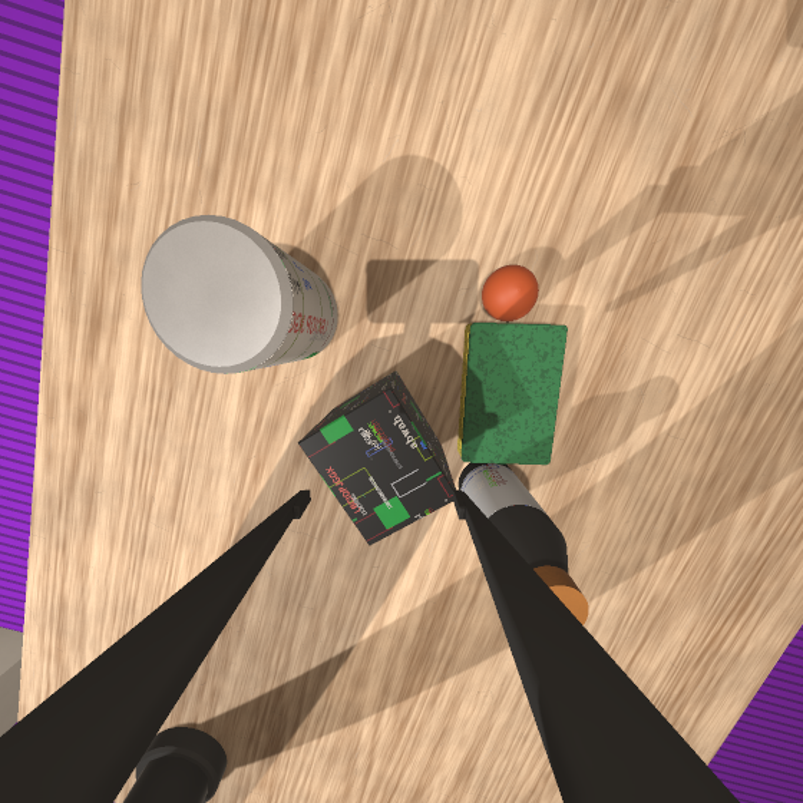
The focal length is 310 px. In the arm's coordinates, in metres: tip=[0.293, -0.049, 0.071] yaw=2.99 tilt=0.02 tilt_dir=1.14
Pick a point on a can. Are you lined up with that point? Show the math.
Can: pixel (233, 298)
Where the gripper would land: (387, 457)
Gap right in the image ≈ -0.071 m
Gap up in the image ≈ 0.086 m
Image right, in the arm's axes = (cos(yaw), sin(yaw)) = (cos(2.99), sin(2.99)) = (-0.989, 0.151)
Image up, in the arm's axes = (-sin(yaw), cos(yaw)) = (-0.151, -0.989)
Move = gap right · image right + gap up · image up = -0.071 · (-0.989, 0.151) + 0.086 · (-0.151, -0.989) = (0.057, -0.096) m
New position = tip + move = (0.293, -0.049) + (0.057, -0.096) = (0.350, -0.145) m
Length of the move = √(0.057² + (-0.096)²) = 0.112 m
Lined up (within 0.02 m)? 0.112 ≥ 0.02, so no
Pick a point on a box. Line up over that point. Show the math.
Box: pixel (380, 459)
Where the gripper would land: (387, 457)
Gap right in the image ≈ -0.004 m
Gap up in the image ≈ -0.001 m
Image right, in the arm's axes = (cos(yaw), sin(yaw)) = (cos(2.99), sin(2.99)) = (-0.989, 0.151)
Image up, in the arm's axes = (-sin(yaw), cos(yaw)) = (-0.151, -0.989)
Move = gap right · image right + gap up · image up = -0.004 · (-0.989, 0.151) + (-0.001) · (-0.151, -0.989) = (0.004, 0.000) m
New position = tip + move = (0.293, -0.049) + (0.004, 0.000) = (0.297, -0.049) m
Length of the move = √(0.004² + 0.000²) = 0.004 m
Lined up already (within 0.02 m)? 0.004 < 0.02, so yes
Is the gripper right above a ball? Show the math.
Ball: pixel (509, 293)
Where the gripper would land: (387, 457)
Gap right in the image ≈ 0.081 m
Gap up in the image ≈ 0.096 m
Image right, in the arm's axes = (cos(yaw), sin(yaw)) = (cos(2.99), sin(2.99)) = (-0.989, 0.151)
Image up, in the arm's axes = (-sin(yaw), cos(yaw)) = (-0.151, -0.989)
Move = gap right · image right + gap up · image up = 0.081 · (-0.989, 0.151) + 0.096 · (-0.151, -0.989) = (-0.095, -0.083) m
New position = tip + move = (0.293, -0.049) + (-0.095, -0.083) = (0.198, -0.132) m
Length of the move = √((-0.095)² + (-0.083)²) = 0.126 m
Lined up (within 0.02 m)? 0.126 ≥ 0.02, so no
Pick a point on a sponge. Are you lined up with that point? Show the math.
Sponge: pixel (509, 392)
Where the gripper would land: (387, 457)
Gap right in the image ≈ 0.090 m
Gap up in the image ≈ 0.026 m
Image right, in the arm's axes = (cos(yaw), sin(yaw)) = (cos(2.99), sin(2.99)) = (-0.989, 0.151)
Image up, in the arm's axes = (-sin(yaw), cos(yaw)) = (-0.151, -0.989)
Move = gap right · image right + gap up · image up = 0.090 · (-0.989, 0.151) + 0.026 · (-0.151, -0.989) = (-0.093, -0.012) m
New position = tip + move = (0.293, -0.049) + (-0.093, -0.012) = (0.200, -0.061) m
Length of the move = √((-0.093)² + (-0.012)²) = 0.094 m
Lined up (within 0.02 m)? 0.094 ≥ 0.02, so no
